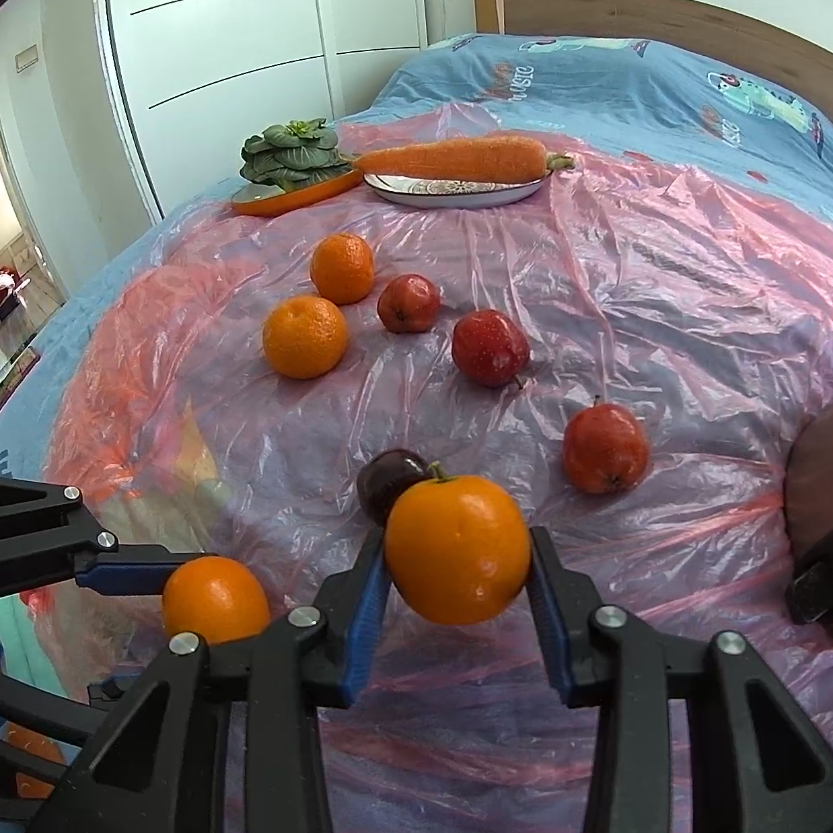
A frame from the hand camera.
Suppose the long orange carrot at (455,160) was accidentally set down in the green leafy vegetable at (293,153)'s spot. To return it, should it go left or right in this view?

right

To keep the green leafy vegetable at (293,153) from colliding with the stemmed orange fruit at (459,548), which sideways direction in the image should it not be moved, right or left?

right

